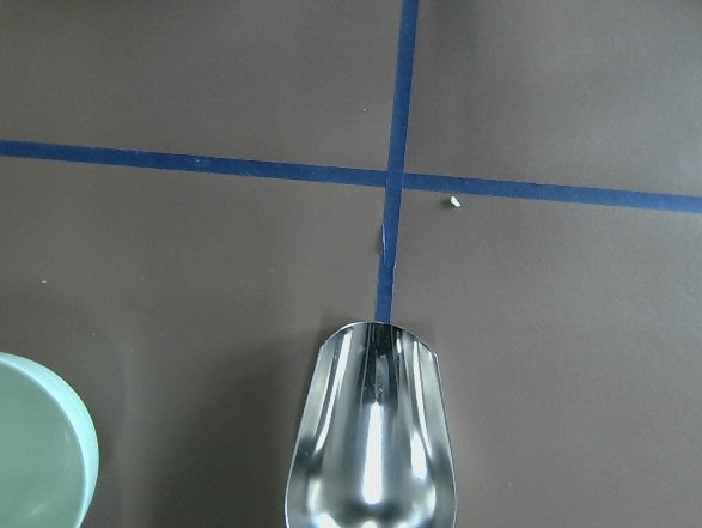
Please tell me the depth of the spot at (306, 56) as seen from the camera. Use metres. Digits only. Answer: 0.35
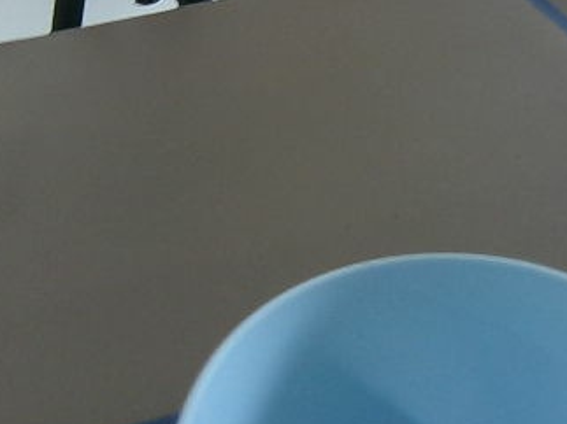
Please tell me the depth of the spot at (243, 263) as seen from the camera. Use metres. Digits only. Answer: 0.35
